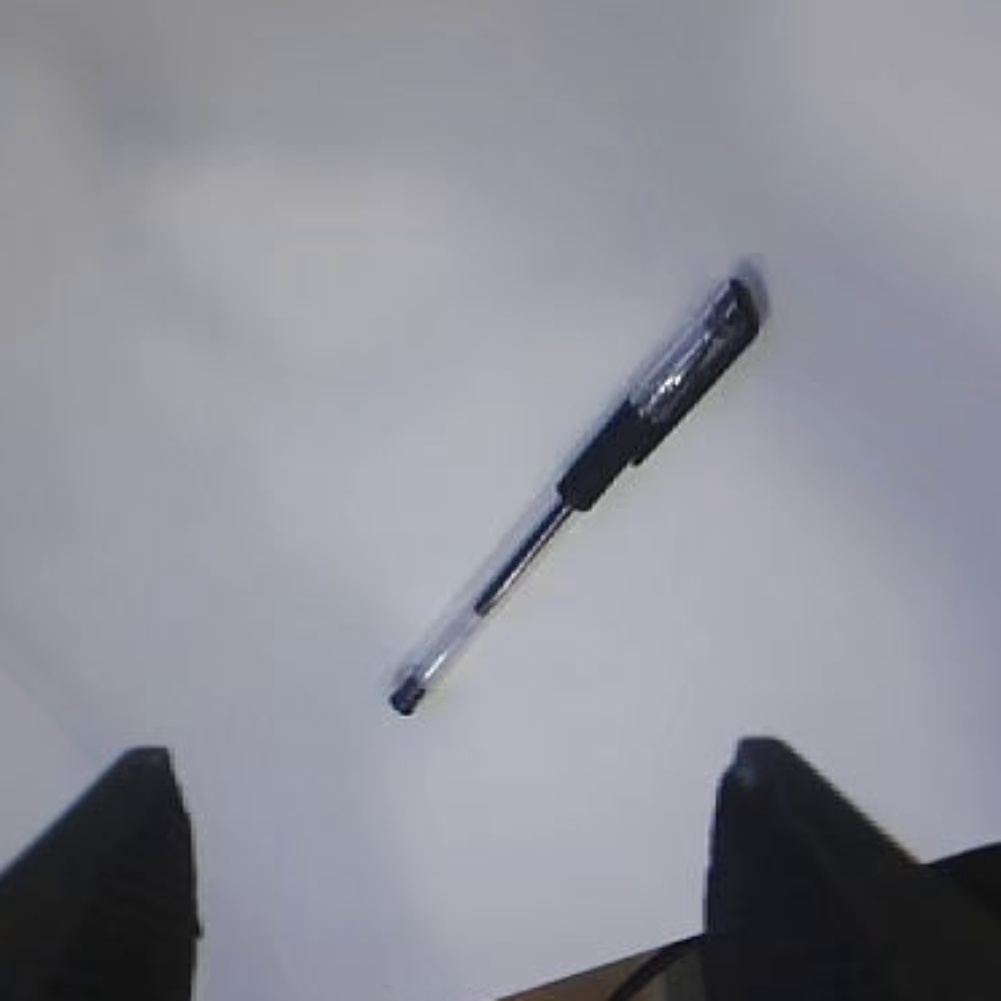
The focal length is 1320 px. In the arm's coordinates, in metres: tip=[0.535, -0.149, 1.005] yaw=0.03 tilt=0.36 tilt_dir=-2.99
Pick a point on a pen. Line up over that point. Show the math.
Pen: pixel (682, 372)
Spot straight below the gripper: (749, 224)
Error right in the picture ≈ -0.010 m
Error up in the picture ≈ -0.033 m
Picture right, in the arm's axes = (cos(yaw), sin(yaw)) = (cos(0.03), sin(0.03)) = (1.000, 0.030)
Picture up, in the arm's axes = (-sin(yaw), cos(yaw)) = (-0.030, 1.000)
Move = error right × picture right + error up × picture up = -0.010 × (1.000, 0.030) + (-0.033) × (-0.030, 1.000) = (-0.009, -0.033) m
Goal = tip + move = (0.535, -0.149) + (-0.009, -0.033) = (0.526, -0.182) m
Length of the move = √((-0.009)² + (-0.033)²) = 0.034 m
Lined up before the move (within 0.02 m)? 0.034 ≥ 0.02, so no
